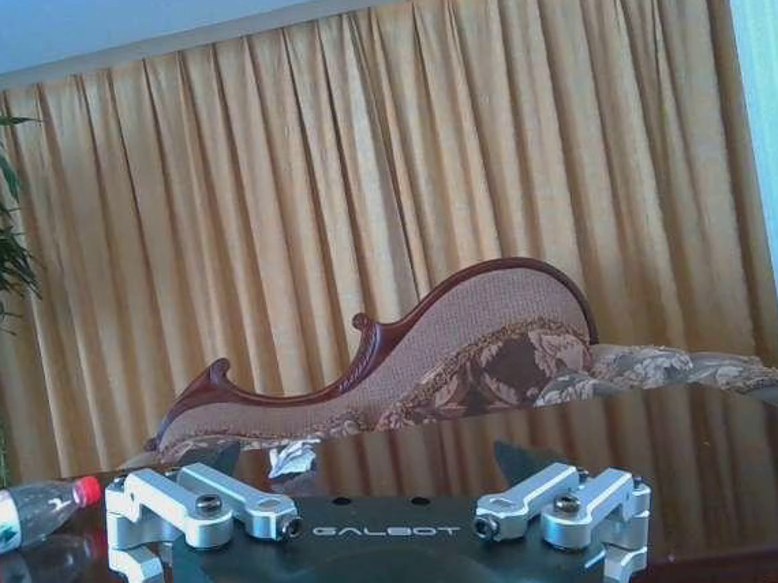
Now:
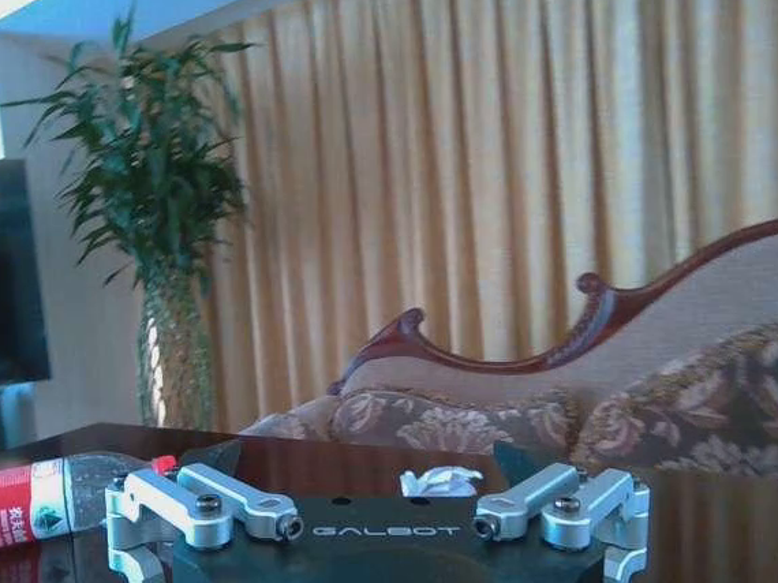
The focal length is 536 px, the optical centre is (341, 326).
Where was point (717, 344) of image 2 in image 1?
[452, 356]
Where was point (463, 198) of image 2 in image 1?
[250, 258]
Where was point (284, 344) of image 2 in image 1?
[85, 413]
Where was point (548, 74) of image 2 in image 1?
[308, 155]
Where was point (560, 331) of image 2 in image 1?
[344, 363]
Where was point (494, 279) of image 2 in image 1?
[285, 326]
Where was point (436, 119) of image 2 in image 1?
[218, 190]
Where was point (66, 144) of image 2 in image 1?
out of view
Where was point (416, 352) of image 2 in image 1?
[227, 397]
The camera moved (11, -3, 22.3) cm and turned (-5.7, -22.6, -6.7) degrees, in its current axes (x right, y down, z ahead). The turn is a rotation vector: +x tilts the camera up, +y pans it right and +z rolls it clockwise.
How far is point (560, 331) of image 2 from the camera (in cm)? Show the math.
In image 1: (344, 363)
Lens distortion: small
Corrected for the turn = (344, 363) rotated by (5.7, 22.6, 6.7) degrees = (565, 323)
Shift in y = 323 - 331 = -8 px, too small to triangulate
Estimated depth ≈ 210.4 cm
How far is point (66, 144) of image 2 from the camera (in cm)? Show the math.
In image 1: out of view, so can't triangulate
Estimated depth ≈ 264.0 cm
